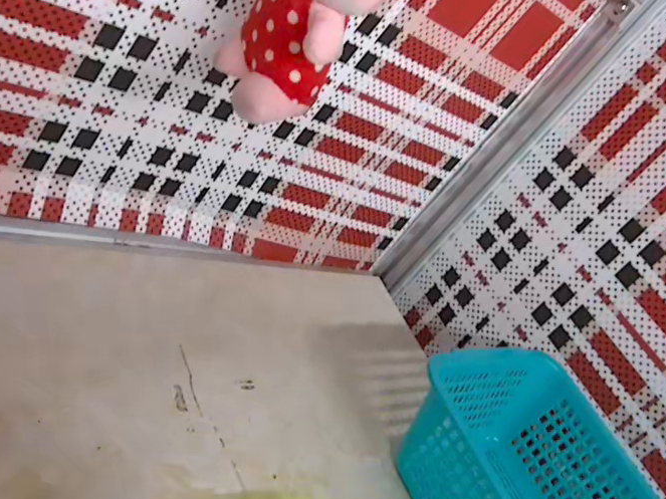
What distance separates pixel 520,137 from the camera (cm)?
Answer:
83.3
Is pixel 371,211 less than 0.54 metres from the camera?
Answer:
No
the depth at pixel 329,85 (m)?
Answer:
0.668
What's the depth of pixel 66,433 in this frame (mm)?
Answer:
472
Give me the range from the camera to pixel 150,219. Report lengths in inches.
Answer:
27.5
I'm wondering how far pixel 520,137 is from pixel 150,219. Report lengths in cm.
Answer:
45.1
